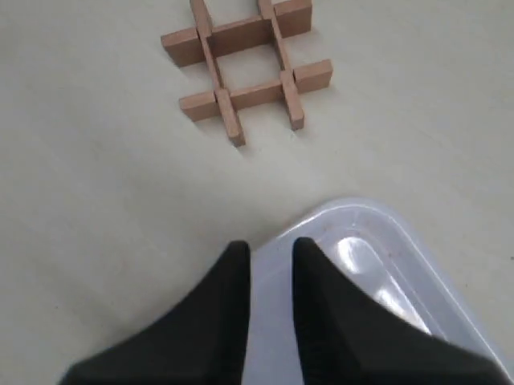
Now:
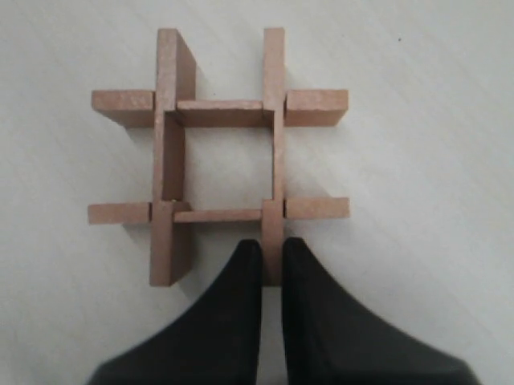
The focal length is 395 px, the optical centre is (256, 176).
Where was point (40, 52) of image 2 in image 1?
[117, 28]
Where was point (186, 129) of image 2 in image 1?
[218, 59]
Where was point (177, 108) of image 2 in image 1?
[212, 34]
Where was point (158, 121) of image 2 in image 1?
[204, 43]
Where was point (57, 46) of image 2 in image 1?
[127, 23]
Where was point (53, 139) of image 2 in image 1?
[135, 80]
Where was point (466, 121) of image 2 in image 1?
[398, 18]
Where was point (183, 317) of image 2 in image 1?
on the gripper
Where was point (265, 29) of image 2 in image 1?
out of view
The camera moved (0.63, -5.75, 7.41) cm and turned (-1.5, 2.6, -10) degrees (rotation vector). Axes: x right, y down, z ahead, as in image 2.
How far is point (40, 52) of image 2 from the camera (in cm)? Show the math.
In image 1: (117, 28)
Lens distortion: small
With the camera's turn undone = (117, 28) rotated by (1.5, -2.6, 10) degrees = (125, -10)
Disparity in x = 125 - 40 = 85 px
Pixels from centre = 125 - 256 = -131 px
Depth = (focal length * move right - pixels from centre * move ahead) / disparity = (395 * 0.63 - (-131) * 7.41) / 85 = (248.85 - (-970.71)) / 85 = 1219.56 / 85 = 14.3 cm
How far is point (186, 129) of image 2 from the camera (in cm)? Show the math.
In image 1: (218, 59)
Lens distortion: small
With the camera's turn undone = (218, 59) rotated by (1.5, -2.6, 10) degrees = (222, 41)
Disparity in y = 41 - 129 = -88 px
Pixels from centre = 41 - 176 = -135 px
Depth = (focal length * move down - pixels from centre * move ahead) / disparity = (395 * (-5.75) - (-135) * 7.41) / (-88) = (-2271.25 - (-1000.35)) / (-88) = -1270.9 / (-88) = 14.4 cm
